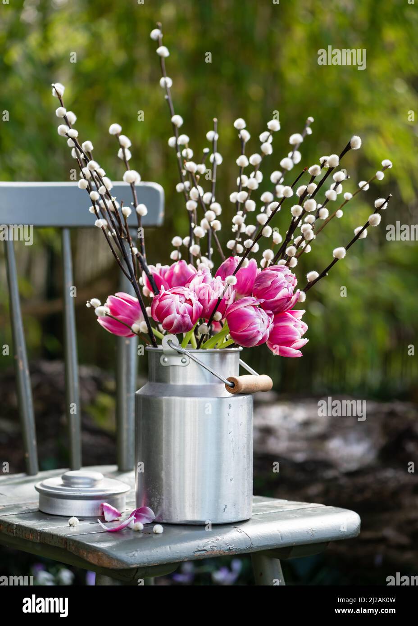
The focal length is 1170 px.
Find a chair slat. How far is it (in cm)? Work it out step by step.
Location: (70, 356)
Endpoints: (65, 229), (76, 469)
Apparent span = √((76 − 65)² + (469 − 229)²) = 240 px
Physical span ≈ 41.0 cm
Depth = focal length × physical span ÷ apparent span = 1170 × 41.0 ÷ 240 = 199.9 cm
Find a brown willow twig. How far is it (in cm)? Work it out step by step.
Location: (116, 231)
Endpoints: (52, 84), (156, 345)
Apparent span = √((156 − 52)² + (345 − 84)²) = 281 px
Physical span ≈ 35.1 cm
Depth = focal length × physical span ÷ apparent span = 1170 × 35.1 ÷ 281 = 146.1 cm
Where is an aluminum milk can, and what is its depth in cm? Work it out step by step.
Location: (194, 439)
Endpoints: (188, 348), (200, 523)
Apparent span = √((200 − 188)² + (523 − 348)²) = 175 px
Physical span ≈ 21.5 cm
Depth = focal length × physical span ÷ apparent span = 1170 × 21.5 ÷ 175 = 143.7 cm
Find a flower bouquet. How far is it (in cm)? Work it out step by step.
Location: (214, 294)
Endpoints: (161, 27), (184, 519)
Apparent span = √((184 − 161)² + (519 − 27)²) = 493 px
Physical span ≈ 61.7 cm
Depth = focal length × physical span ÷ apparent span = 1170 × 61.7 ÷ 493 = 146.4 cm
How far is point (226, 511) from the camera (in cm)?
144.2
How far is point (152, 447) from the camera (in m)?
1.438
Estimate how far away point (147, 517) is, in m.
1.433
